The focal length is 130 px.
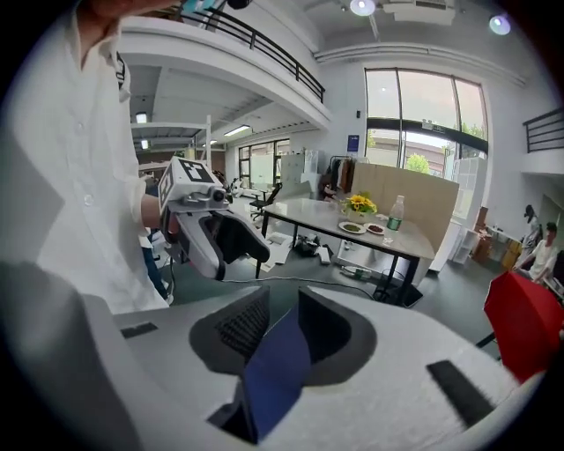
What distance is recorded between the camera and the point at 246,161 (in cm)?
549.5

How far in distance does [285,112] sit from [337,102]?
1.48 metres

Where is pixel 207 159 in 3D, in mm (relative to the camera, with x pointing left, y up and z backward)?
(903, 746, -1401)

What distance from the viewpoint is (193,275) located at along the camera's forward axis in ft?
4.09

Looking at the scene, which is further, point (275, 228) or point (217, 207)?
point (275, 228)

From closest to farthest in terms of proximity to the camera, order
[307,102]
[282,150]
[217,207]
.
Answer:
[217,207]
[307,102]
[282,150]

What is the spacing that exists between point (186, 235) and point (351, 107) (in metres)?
4.39

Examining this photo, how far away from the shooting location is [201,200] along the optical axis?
0.17 m

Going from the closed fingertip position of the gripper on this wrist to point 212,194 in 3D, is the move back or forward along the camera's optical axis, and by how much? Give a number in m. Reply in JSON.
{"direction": "forward", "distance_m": 0.086}

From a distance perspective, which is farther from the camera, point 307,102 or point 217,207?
point 307,102

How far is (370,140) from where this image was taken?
2.87 m

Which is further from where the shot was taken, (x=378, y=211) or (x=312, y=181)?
(x=312, y=181)

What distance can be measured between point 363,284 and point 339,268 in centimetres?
33.2

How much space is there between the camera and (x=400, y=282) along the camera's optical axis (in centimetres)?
107.1

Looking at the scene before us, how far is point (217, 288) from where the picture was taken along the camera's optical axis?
1.14 metres

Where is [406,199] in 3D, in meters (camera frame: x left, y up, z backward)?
(-1.105, 0.199, -0.929)

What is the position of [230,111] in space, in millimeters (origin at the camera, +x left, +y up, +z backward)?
(1336, 2831, -2717)

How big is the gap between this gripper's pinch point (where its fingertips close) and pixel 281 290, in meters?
1.23

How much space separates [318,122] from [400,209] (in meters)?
3.31

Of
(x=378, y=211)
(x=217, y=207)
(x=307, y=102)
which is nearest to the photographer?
(x=217, y=207)

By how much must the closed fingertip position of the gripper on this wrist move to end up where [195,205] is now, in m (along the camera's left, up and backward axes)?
(0.117, 0.076, -0.063)

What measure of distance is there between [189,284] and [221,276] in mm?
1469

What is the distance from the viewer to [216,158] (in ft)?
17.99

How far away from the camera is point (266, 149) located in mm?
4908

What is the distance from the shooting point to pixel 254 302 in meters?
0.08

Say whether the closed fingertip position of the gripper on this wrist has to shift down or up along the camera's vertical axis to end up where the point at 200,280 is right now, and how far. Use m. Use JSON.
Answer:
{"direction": "down", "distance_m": 0.559}

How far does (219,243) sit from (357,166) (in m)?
1.36
